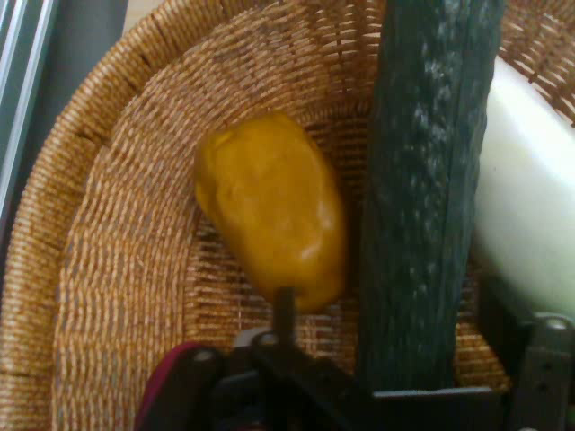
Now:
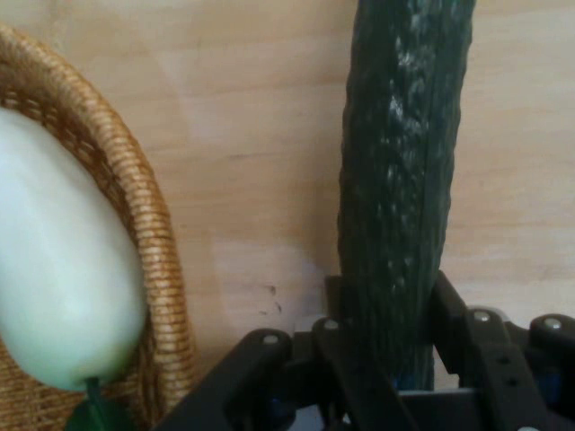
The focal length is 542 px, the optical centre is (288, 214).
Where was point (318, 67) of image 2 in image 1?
out of view
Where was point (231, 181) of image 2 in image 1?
out of view
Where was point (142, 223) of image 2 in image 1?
out of view
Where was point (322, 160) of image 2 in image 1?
out of view
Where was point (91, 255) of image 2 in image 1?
out of view
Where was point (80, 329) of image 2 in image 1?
out of view
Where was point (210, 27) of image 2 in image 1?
out of view
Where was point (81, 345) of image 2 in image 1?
out of view
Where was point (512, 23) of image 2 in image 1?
out of view
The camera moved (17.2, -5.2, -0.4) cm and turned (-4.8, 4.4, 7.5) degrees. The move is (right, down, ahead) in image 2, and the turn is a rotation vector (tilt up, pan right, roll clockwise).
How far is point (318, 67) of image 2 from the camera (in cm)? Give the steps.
Match in image 1: out of view, so can't triangulate
Depth ≈ 24.5 cm
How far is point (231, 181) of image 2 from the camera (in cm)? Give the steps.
Match in image 1: out of view, so can't triangulate
Depth ≈ 24.6 cm
